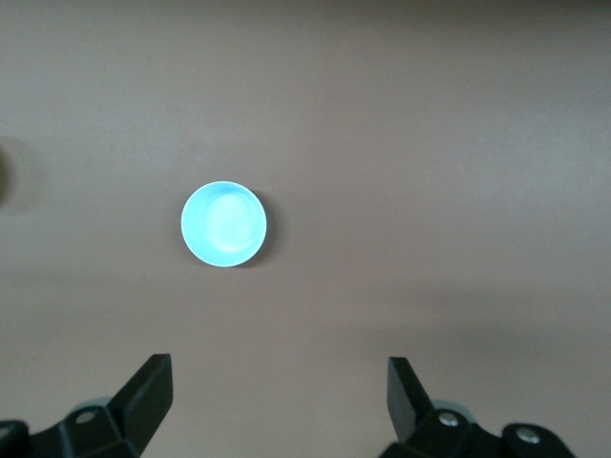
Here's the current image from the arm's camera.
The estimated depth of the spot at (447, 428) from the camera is 3.9 inches.
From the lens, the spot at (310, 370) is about 22.8 inches away.
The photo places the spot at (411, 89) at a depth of 21.2 inches.
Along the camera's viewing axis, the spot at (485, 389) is 22.8 inches out.
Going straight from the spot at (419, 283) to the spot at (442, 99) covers 10.9 inches.
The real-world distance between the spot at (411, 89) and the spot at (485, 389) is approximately 18.8 inches.
